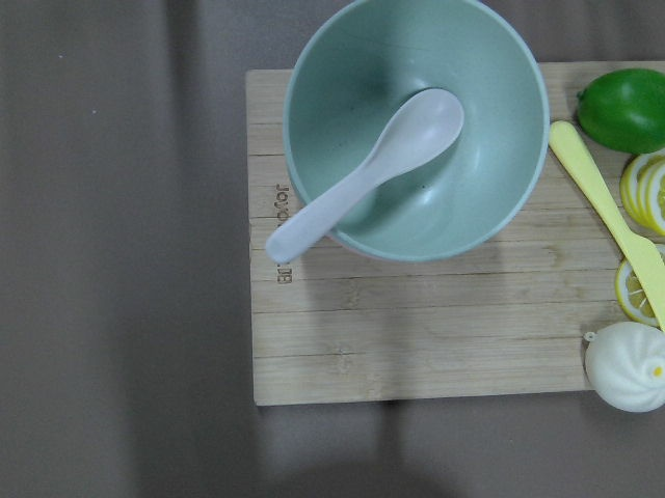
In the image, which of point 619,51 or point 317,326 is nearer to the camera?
point 317,326

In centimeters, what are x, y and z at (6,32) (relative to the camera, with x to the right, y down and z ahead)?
(-24.4, -16.1, 35.6)

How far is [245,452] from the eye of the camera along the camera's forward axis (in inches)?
13.44

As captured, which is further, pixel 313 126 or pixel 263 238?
pixel 263 238

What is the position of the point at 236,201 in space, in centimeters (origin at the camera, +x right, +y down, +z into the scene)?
(-7.1, -3.3, 35.1)

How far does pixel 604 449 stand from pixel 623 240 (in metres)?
0.153

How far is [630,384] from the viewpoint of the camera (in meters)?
0.309

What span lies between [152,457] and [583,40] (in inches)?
17.39

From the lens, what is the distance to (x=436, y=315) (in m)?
0.340

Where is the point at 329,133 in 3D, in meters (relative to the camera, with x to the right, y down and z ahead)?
(-0.002, -0.066, 0.277)

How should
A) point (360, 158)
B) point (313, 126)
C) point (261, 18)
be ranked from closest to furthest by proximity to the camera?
point (313, 126)
point (360, 158)
point (261, 18)

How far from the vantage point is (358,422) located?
1.130 ft

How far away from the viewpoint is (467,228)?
0.866 feet

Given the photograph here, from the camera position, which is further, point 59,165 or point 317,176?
point 59,165

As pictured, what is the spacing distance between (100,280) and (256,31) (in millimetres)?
217

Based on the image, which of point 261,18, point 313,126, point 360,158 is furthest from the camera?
point 261,18

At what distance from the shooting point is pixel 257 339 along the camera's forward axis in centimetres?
33.5

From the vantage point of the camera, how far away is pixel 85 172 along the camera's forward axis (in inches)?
13.80

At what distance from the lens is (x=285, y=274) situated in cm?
33.8

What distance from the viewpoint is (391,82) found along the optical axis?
0.287 metres

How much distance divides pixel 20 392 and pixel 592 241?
424 millimetres

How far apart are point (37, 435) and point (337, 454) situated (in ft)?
0.697

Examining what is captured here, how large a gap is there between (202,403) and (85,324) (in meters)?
0.101
